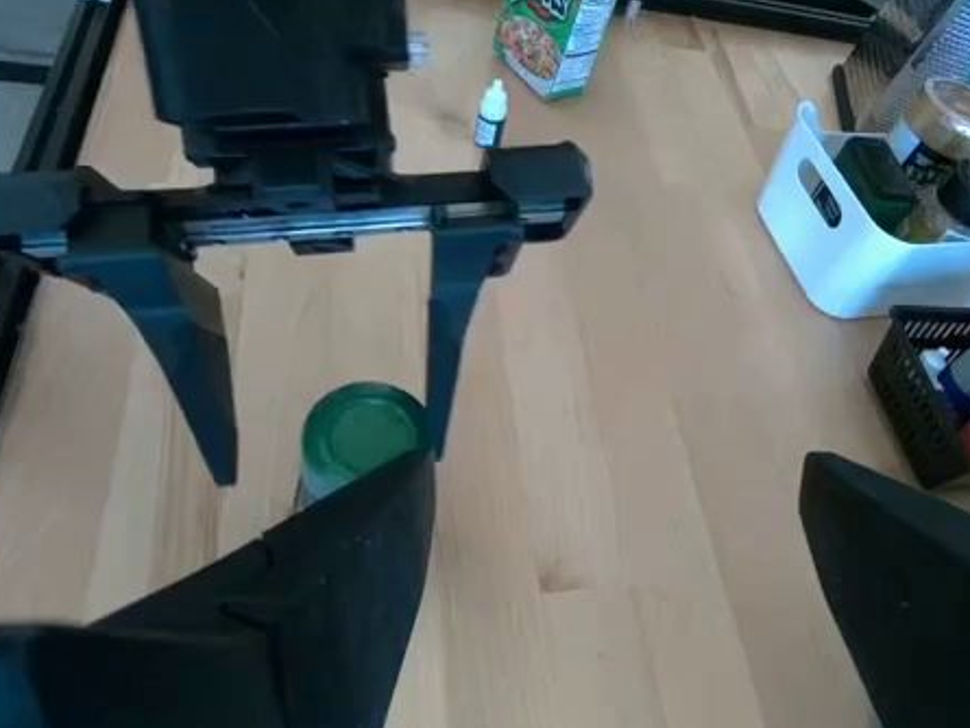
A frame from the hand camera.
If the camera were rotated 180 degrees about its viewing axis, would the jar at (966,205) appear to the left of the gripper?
yes
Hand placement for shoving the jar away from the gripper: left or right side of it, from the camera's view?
left
